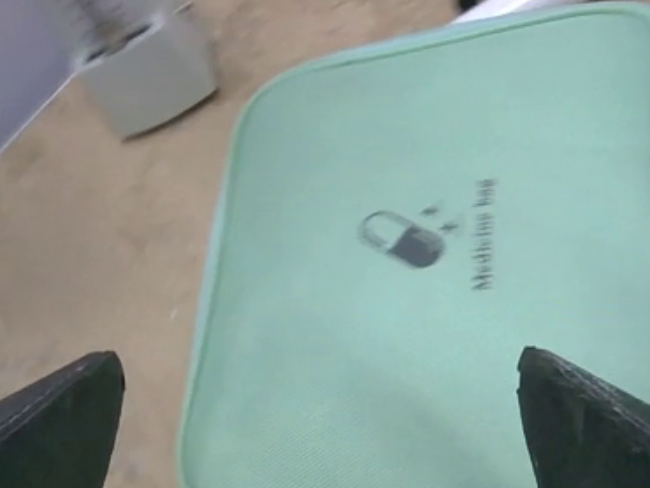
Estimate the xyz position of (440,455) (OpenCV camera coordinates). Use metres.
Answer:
(0.043, 0.079, 0.253)

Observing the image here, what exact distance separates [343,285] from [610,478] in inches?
8.00

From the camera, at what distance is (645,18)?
0.314m

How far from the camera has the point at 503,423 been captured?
250mm

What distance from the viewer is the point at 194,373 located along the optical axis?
0.313m

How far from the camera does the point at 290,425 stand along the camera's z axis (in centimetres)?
27.9

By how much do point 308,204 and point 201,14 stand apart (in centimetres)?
34.7

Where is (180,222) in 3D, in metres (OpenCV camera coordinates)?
(-0.104, -0.015, 0.496)

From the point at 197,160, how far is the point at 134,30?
0.333ft

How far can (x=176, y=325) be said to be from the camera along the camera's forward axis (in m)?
0.451

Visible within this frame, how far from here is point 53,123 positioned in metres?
0.614

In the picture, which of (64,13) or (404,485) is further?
(64,13)

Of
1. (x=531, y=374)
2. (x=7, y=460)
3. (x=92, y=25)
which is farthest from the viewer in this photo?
(x=92, y=25)

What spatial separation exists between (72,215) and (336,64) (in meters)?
0.275

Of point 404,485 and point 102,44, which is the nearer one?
point 404,485

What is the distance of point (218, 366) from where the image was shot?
0.309m

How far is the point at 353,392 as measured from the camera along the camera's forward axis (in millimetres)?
276

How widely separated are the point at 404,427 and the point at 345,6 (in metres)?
0.380

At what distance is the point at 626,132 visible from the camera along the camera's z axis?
288 mm

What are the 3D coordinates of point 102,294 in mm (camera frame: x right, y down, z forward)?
(-158, 36, 489)

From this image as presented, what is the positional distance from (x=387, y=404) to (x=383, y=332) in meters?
0.030

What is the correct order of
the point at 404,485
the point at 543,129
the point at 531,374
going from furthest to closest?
the point at 543,129, the point at 404,485, the point at 531,374

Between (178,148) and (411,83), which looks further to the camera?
(178,148)
